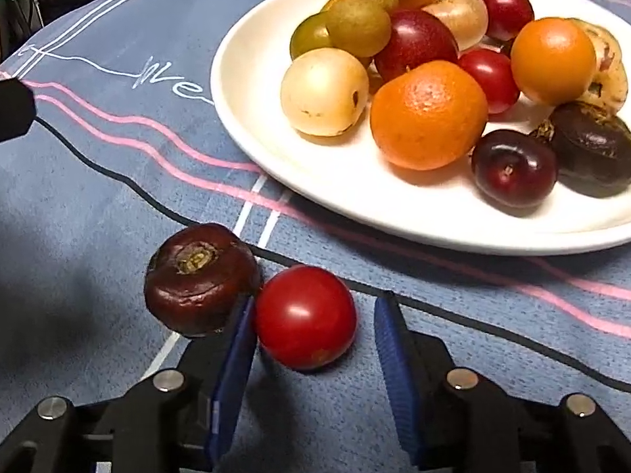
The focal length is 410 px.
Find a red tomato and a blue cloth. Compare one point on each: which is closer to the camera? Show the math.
Red tomato: at (306, 318), depth ≈ 10.6 cm
Blue cloth: at (7, 298), depth ≈ 14.1 cm
Comparison: 10.6 < 14.1
Closer: red tomato
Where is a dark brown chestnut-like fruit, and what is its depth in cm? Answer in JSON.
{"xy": [201, 278], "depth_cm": 12.2}
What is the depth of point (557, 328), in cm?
11.3
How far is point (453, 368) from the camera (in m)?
0.083
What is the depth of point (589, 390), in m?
0.097
